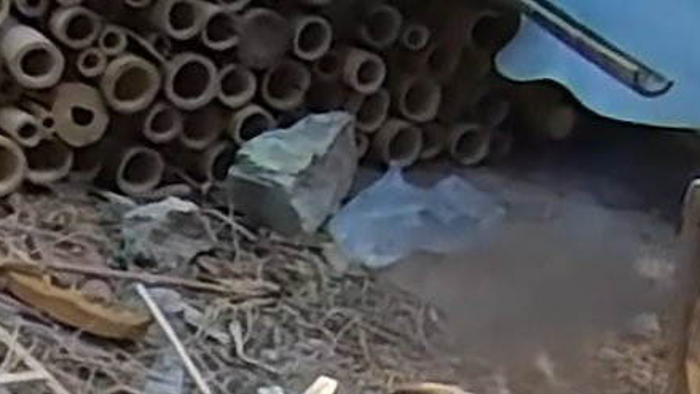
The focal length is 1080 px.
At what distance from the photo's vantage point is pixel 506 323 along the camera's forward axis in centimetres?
120.8

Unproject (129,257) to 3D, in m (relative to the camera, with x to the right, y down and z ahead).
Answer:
(-0.247, 0.068, 1.205)

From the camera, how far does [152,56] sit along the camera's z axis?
1330 millimetres

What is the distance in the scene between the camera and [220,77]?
1390 mm

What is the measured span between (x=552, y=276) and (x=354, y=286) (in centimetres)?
24.3

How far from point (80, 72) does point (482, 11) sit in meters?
0.536

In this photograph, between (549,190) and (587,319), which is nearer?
(587,319)

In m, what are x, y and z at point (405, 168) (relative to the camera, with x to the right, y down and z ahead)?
(0.081, -0.042, 1.580)

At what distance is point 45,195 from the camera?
129.5 centimetres

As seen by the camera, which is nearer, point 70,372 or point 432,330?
point 70,372

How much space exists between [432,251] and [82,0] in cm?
51.8

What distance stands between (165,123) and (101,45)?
13.7 centimetres

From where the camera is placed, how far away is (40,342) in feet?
3.424

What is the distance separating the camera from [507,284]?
127.5 centimetres

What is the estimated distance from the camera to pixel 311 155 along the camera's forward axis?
53.03 inches

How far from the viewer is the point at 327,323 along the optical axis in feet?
3.811

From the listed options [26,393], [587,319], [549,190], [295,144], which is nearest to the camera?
[26,393]

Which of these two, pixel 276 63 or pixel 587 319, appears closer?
pixel 587 319

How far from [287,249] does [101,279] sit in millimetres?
255

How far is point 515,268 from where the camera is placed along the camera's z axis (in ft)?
4.316

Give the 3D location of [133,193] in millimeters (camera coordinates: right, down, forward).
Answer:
(-279, -4, 1381)

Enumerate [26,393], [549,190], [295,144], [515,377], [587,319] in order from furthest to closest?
1. [549,190]
2. [295,144]
3. [587,319]
4. [515,377]
5. [26,393]

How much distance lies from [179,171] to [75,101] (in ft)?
0.618
